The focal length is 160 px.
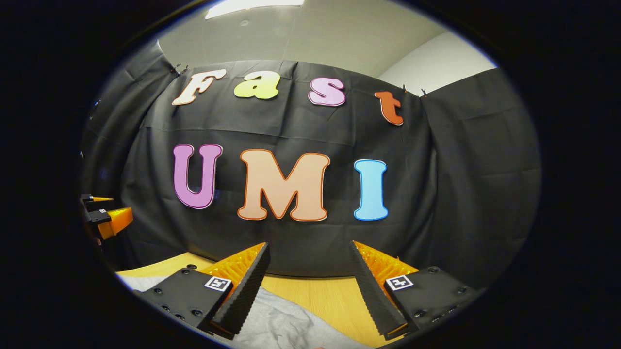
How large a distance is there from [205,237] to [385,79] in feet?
10.334

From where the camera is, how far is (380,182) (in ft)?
2.173

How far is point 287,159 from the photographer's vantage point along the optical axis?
623mm

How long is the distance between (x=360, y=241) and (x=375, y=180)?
310 mm

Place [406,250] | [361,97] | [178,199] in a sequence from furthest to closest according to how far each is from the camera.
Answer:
[361,97], [406,250], [178,199]

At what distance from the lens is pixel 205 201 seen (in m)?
0.531

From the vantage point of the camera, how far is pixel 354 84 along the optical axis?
2.703 feet

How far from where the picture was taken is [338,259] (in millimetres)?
572

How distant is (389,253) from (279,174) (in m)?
0.642

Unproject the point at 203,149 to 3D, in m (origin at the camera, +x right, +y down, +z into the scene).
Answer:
(-0.467, -0.144, 0.544)

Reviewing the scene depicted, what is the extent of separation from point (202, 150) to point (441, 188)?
4.013ft

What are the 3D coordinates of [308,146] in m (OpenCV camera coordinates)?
(-0.010, -0.154, 0.652)

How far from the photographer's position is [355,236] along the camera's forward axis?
597 millimetres

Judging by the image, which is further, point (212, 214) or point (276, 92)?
point (276, 92)

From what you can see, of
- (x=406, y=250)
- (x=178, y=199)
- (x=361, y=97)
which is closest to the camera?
(x=178, y=199)

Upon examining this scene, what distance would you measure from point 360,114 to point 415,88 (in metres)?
1.374

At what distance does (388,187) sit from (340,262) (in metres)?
0.441

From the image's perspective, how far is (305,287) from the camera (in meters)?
0.496

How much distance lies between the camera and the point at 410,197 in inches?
25.64

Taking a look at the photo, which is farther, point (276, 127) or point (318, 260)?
point (276, 127)

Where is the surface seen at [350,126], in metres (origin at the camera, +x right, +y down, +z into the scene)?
(0.192, -0.293, 0.716)

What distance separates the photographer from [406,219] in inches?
24.51

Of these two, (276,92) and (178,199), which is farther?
(276,92)
